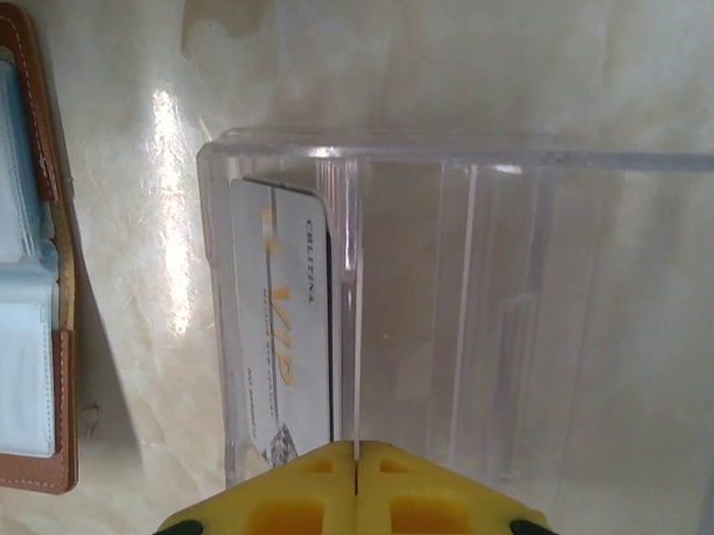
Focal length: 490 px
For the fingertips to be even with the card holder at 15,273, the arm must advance 8.0 centimetres.
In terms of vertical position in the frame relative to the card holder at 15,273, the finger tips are further down.
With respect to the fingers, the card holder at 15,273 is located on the left.
